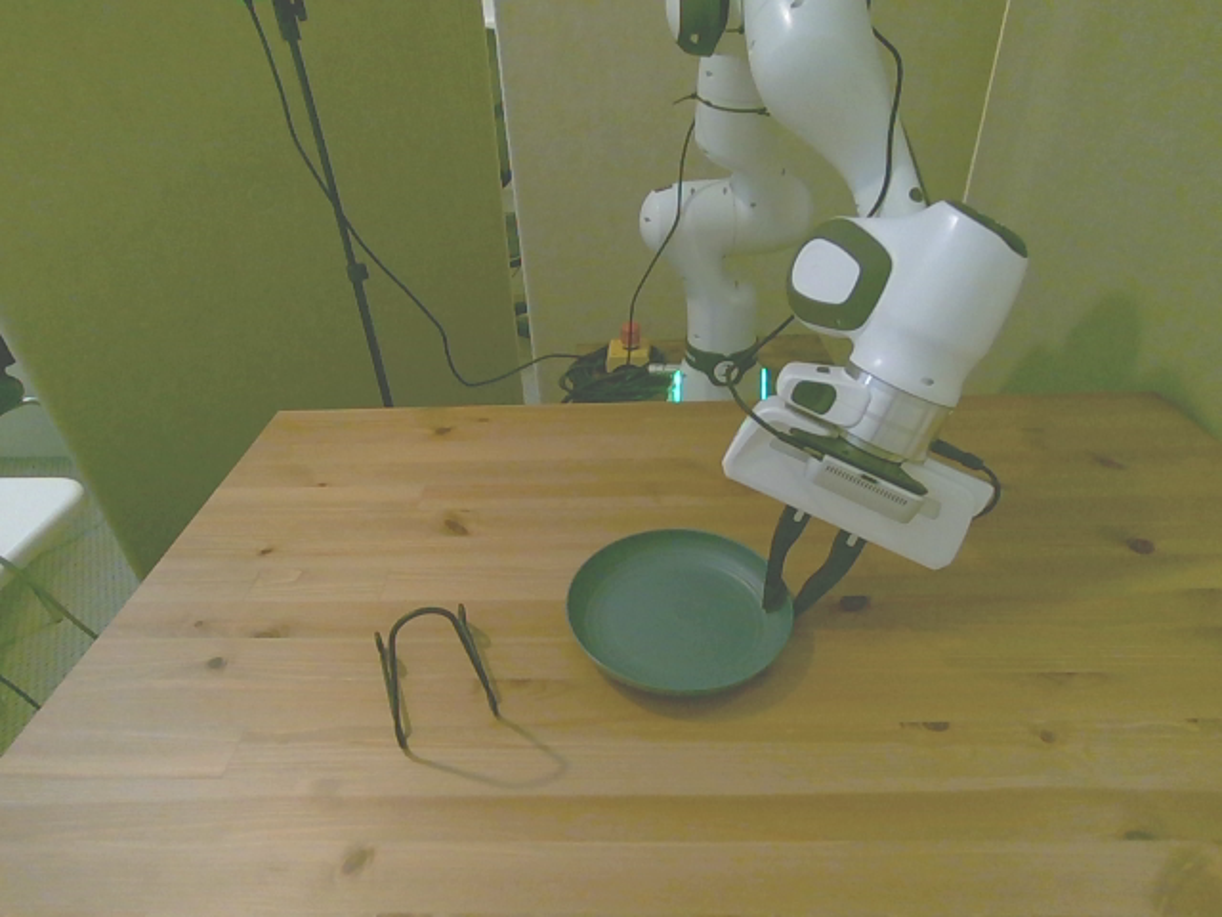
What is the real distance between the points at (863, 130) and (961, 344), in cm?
26.4
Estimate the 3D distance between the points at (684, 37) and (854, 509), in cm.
53.7
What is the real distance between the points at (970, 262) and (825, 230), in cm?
11.9
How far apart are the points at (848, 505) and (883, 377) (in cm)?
11.1
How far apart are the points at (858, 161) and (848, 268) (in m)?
0.196
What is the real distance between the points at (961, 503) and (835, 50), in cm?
39.0
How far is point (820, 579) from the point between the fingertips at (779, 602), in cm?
4.6
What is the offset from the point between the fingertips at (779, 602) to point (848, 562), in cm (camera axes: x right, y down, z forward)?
4.8, -4.1, -3.8
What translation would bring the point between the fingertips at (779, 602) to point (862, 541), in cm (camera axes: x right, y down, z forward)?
5.7, -5.9, -4.7
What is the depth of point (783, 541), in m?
0.619
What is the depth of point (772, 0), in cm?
63.8
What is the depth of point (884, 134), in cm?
66.0
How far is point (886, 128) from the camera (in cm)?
65.8
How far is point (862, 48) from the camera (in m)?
0.626
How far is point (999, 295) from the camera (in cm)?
50.1
